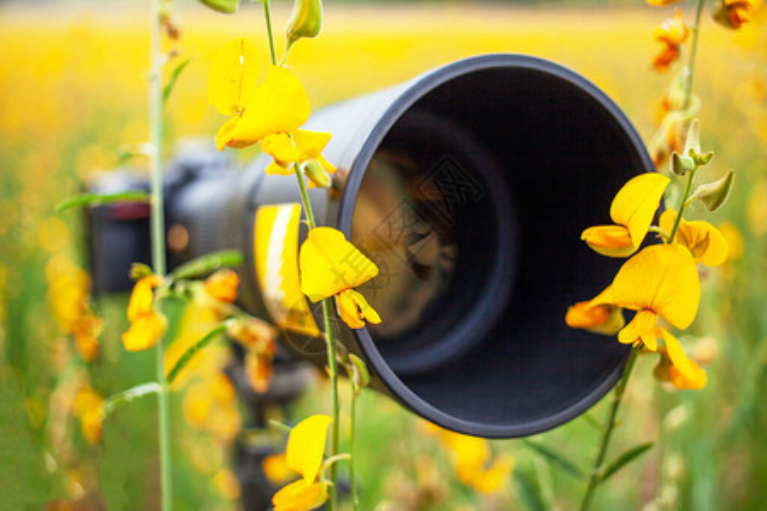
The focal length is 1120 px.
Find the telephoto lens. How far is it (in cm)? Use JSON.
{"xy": [444, 239], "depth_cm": 51.9}
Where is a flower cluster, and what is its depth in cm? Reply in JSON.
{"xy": [655, 266], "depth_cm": 38.3}
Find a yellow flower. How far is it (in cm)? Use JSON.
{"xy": [263, 109], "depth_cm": 37.8}
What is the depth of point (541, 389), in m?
0.464
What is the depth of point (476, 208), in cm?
52.3
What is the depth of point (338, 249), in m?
0.388
